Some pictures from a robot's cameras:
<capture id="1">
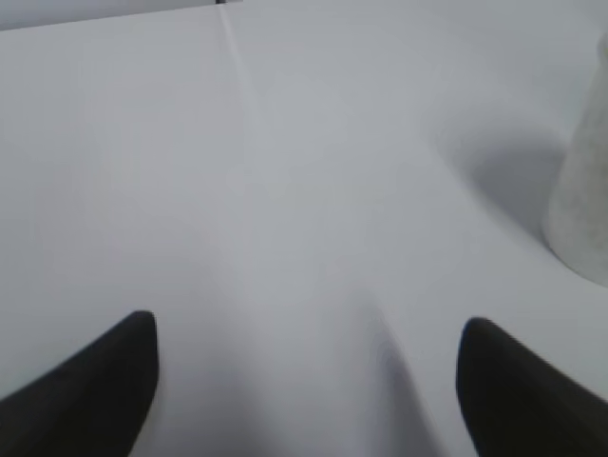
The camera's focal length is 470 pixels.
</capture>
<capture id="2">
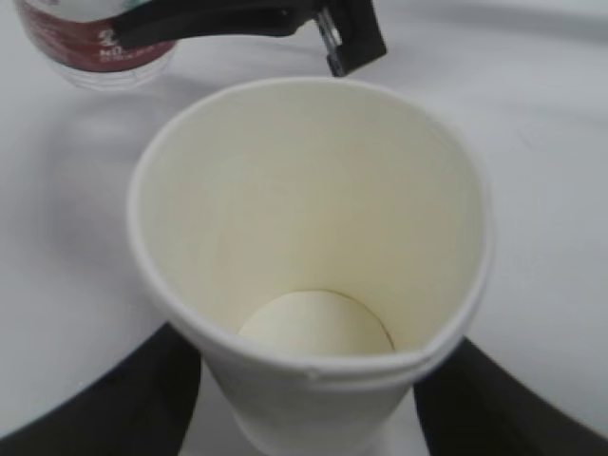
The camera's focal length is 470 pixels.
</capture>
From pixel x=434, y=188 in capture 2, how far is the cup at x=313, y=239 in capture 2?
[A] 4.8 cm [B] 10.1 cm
[A] 4.8 cm
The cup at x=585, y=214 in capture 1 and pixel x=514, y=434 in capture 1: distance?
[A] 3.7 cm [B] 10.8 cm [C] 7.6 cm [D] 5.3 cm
[B] 10.8 cm
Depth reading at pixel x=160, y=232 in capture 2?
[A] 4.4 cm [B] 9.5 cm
[B] 9.5 cm
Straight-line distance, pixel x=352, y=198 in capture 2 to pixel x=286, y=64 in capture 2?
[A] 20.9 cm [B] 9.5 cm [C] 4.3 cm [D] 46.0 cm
[A] 20.9 cm
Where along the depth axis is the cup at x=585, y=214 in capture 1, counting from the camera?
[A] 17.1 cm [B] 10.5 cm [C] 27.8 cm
[A] 17.1 cm
